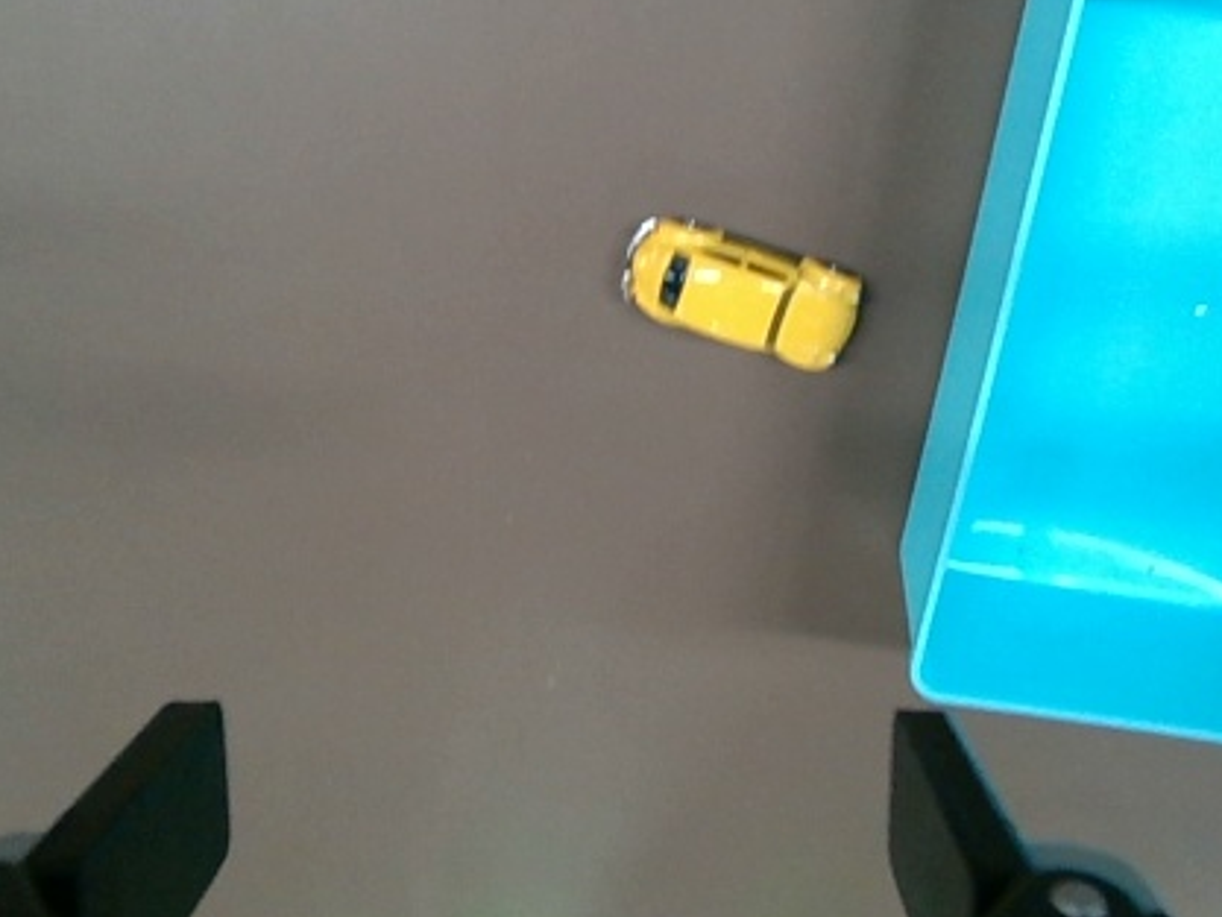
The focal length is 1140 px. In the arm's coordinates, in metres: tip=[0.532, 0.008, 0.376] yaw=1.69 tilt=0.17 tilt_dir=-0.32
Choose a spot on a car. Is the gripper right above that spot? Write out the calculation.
Car: pixel (742, 291)
Going straight down, the gripper lands at: (671, 244)
Gap right in the image ≈ 0.031 m
Gap up in the image ≈ -0.019 m
Image right, in the arm's axes = (cos(yaw), sin(yaw)) = (cos(1.69), sin(1.69)) = (-0.119, 0.993)
Image up, in the arm's axes = (-sin(yaw), cos(yaw)) = (-0.993, -0.119)
Move = gap right × image right + gap up × image up = 0.031 × (-0.119, 0.993) + (-0.019) × (-0.993, -0.119) = (0.015, 0.033) m
Goal = tip + move = (0.532, 0.008) + (0.015, 0.033) = (0.547, 0.041) m
Distance to move = √(0.015² + 0.033²) = 0.036 m
Lined up (within 0.02 m)? 0.036 ≥ 0.02, so no
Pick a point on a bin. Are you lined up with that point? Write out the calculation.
Bin: pixel (971, 405)
Going straight down, the gripper lands at: (671, 244)
Gap right in the image ≈ 0.112 m
Gap up in the image ≈ -0.040 m
Image right, in the arm's axes = (cos(yaw), sin(yaw)) = (cos(1.69), sin(1.69)) = (-0.119, 0.993)
Image up, in the arm's axes = (-sin(yaw), cos(yaw)) = (-0.993, -0.119)
Move = gap right × image right + gap up × image up = 0.112 × (-0.119, 0.993) + (-0.040) × (-0.993, -0.119) = (0.026, 0.116) m
Goal = tip + move = (0.532, 0.008) + (0.026, 0.116) = (0.558, 0.124) m
Distance to move = √(0.026² + 0.116²) = 0.119 m
Lined up (within 0.02 m)? 0.119 ≥ 0.02, so no
